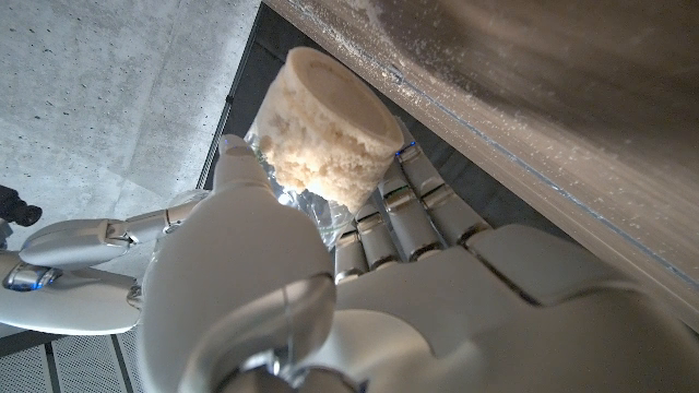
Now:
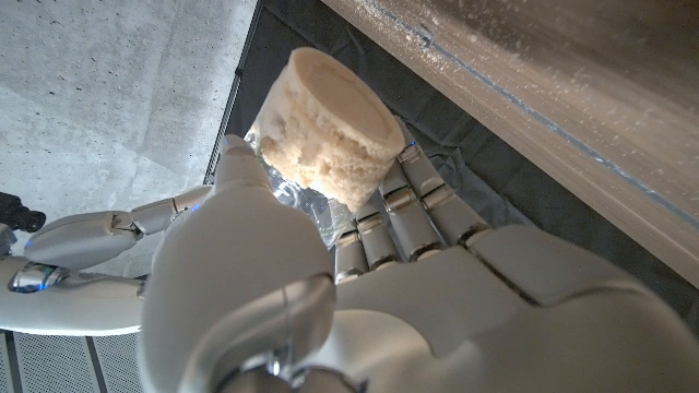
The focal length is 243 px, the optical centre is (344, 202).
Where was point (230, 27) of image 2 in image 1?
[223, 58]
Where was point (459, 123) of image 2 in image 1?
[439, 150]
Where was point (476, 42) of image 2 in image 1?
[437, 82]
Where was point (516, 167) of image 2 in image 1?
[493, 191]
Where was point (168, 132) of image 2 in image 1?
[156, 156]
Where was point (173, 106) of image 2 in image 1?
[162, 131]
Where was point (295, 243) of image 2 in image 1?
on the gripper
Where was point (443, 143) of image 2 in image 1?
hidden
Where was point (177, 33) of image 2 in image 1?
[170, 62]
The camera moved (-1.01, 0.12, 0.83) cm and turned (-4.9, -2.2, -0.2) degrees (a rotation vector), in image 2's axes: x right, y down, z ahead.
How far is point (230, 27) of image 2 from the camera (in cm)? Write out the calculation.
In image 1: (223, 58)
Lens distortion: small, but non-square pixels can throw off triangulation
Depth ≈ 69.7 cm
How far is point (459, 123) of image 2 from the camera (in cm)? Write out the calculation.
In image 1: (439, 150)
Lens distortion: small
With the camera's turn undone = (439, 150) rotated by (4.9, 2.2, 0.2) degrees = (452, 127)
Disparity in x = 452 - 459 = -7 px, too small to triangulate
Depth ≈ 48.5 cm
